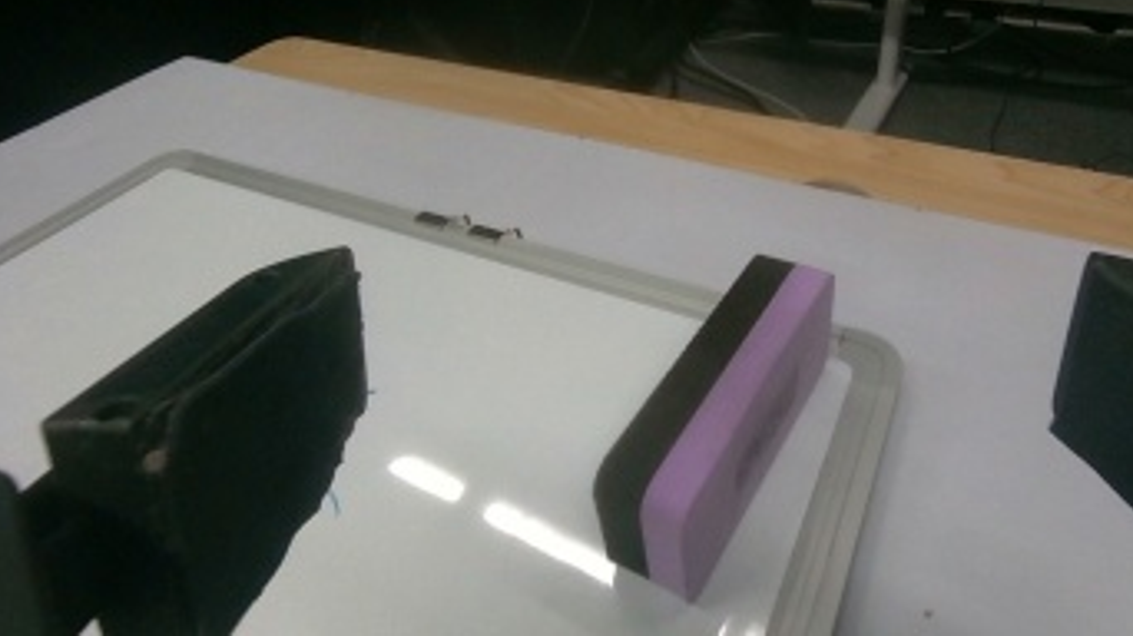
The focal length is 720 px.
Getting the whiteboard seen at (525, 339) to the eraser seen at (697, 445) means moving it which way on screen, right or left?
right
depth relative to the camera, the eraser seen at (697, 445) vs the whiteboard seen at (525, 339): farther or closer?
closer
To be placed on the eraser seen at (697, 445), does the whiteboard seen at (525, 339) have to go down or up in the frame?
down
